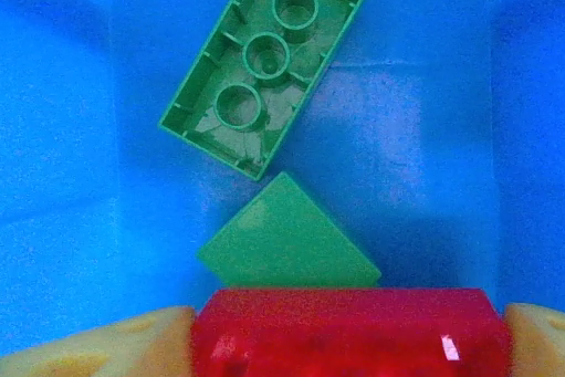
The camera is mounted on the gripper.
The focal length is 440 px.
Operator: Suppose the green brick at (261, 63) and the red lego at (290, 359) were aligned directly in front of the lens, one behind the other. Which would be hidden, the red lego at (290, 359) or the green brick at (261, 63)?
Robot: the green brick
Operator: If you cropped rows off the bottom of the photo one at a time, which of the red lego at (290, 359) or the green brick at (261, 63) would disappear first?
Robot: the red lego
